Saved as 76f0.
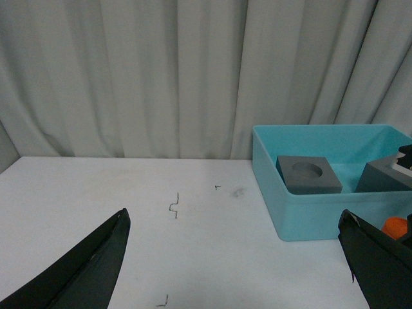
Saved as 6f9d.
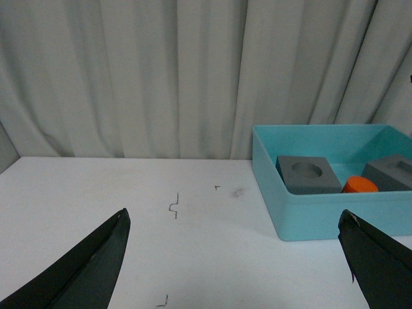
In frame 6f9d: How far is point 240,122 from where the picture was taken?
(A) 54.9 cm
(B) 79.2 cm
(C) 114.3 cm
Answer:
A
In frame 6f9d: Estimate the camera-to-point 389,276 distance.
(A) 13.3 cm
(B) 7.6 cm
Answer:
B
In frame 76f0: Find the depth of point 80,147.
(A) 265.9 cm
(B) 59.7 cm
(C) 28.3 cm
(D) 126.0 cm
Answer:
B
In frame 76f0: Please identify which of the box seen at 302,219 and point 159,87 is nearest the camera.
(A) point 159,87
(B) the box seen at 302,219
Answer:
B
